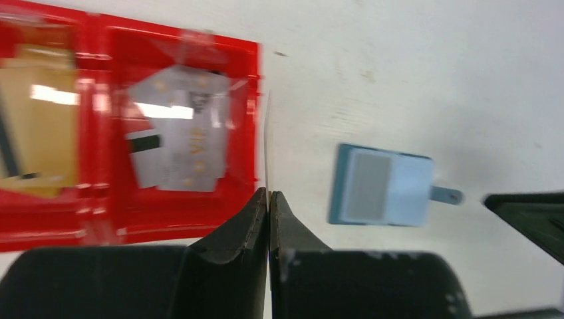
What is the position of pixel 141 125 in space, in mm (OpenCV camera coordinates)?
(-131, -36, 271)

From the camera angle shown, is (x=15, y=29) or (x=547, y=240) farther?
(x=547, y=240)

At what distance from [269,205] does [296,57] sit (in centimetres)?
24.3

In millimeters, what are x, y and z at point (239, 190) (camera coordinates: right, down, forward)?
(-39, 26, 275)

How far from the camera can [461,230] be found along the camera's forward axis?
0.47 m

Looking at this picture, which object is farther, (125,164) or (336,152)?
(336,152)

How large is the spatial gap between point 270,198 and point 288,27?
25.2 centimetres

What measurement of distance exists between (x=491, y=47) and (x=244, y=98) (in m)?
0.45

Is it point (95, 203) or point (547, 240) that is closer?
point (95, 203)

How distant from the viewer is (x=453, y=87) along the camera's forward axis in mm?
436

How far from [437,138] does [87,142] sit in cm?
44.0

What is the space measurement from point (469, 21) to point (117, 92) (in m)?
0.49

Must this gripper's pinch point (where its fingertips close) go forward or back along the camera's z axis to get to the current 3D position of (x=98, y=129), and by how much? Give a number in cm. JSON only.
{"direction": "forward", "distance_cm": 4.9}

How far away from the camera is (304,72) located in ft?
1.12

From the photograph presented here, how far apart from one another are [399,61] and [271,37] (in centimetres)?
18.7

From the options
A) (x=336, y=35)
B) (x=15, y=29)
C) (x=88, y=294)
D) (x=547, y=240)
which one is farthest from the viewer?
(x=336, y=35)

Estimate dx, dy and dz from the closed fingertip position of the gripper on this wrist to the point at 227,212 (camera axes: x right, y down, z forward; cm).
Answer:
(-4.9, 3.4, 14.6)

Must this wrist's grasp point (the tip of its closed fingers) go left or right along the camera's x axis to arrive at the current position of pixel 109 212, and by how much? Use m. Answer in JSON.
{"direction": "left", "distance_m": 0.120}

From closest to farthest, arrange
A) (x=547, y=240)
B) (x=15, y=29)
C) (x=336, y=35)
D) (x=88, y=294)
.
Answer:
(x=88, y=294) → (x=15, y=29) → (x=547, y=240) → (x=336, y=35)

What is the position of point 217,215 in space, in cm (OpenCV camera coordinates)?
(-6.3, 5.3, 28.9)

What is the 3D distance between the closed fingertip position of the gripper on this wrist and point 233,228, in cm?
5.9

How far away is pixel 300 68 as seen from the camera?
13.35 inches

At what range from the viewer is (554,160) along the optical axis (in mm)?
552

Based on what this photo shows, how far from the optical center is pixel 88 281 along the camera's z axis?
0.100ft

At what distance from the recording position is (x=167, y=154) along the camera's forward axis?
0.923ft

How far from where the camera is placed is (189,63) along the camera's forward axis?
0.886ft

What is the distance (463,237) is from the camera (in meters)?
0.47
